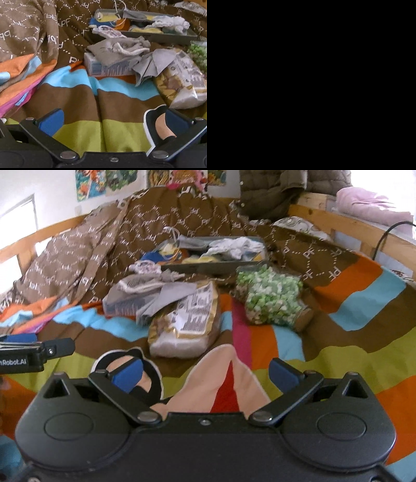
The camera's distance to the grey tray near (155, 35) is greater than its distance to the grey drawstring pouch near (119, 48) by 5.8 inches.
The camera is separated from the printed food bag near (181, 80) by 10.5 inches.
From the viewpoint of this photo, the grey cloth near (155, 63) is 12.0 inches away.
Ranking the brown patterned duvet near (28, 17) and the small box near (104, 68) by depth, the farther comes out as the brown patterned duvet.
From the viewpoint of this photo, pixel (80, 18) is 19.7 inches away.
